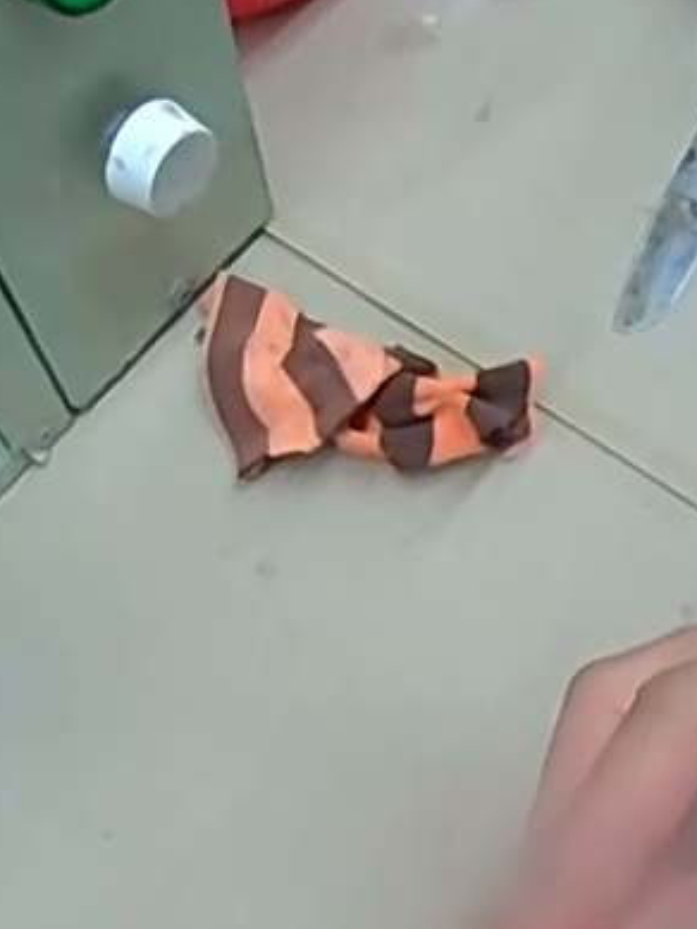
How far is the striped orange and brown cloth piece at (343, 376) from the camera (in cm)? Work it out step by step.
Opposite edges: (204, 376), (535, 376)
Physical size ≈ 8.6 cm
Size in pixels = 535 - 204 = 331 px
Focal length ≈ 1370 px
Distance from the camera = focal length * physical size / size in pixels = 1370 * 8.6 / 331 = 35.6 cm
